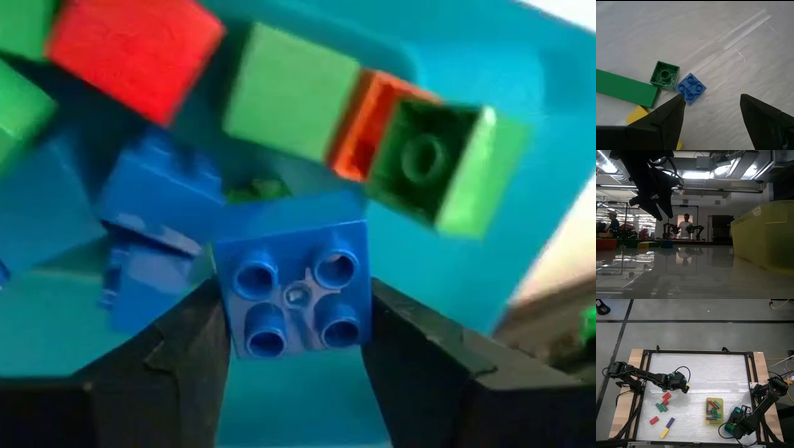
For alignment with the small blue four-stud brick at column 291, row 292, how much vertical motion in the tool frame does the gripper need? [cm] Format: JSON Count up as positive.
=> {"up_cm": 1}
